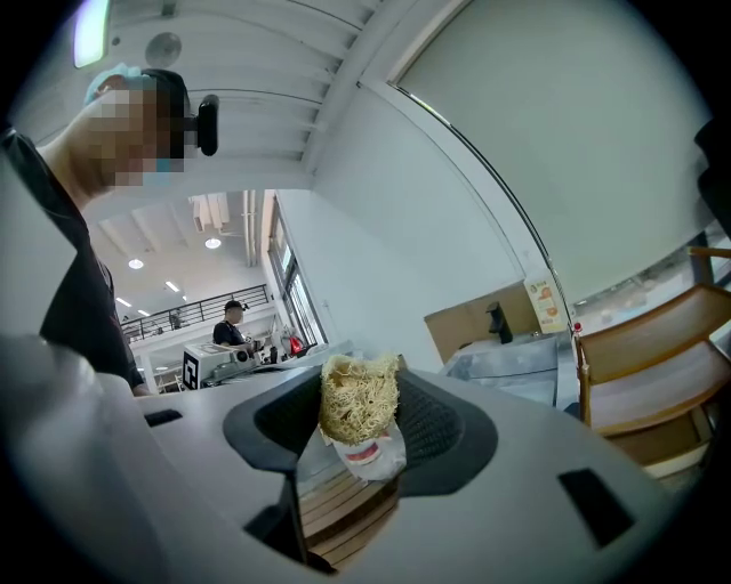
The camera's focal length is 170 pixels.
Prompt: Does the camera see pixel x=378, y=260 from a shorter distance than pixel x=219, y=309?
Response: yes

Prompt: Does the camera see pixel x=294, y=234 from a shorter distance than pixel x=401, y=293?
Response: no

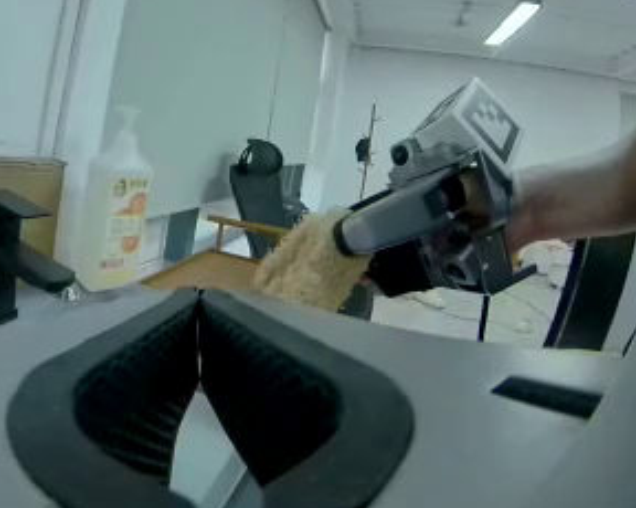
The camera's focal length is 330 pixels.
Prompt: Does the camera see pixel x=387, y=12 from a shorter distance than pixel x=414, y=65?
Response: yes

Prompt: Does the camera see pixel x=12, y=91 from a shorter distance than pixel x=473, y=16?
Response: yes

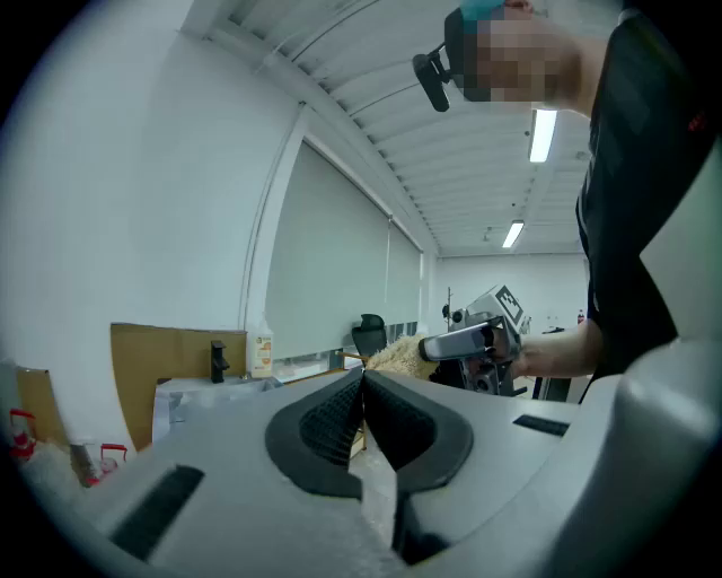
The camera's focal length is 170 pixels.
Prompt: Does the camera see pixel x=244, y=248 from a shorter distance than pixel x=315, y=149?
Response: yes

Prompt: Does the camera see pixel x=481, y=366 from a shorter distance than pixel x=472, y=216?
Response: yes

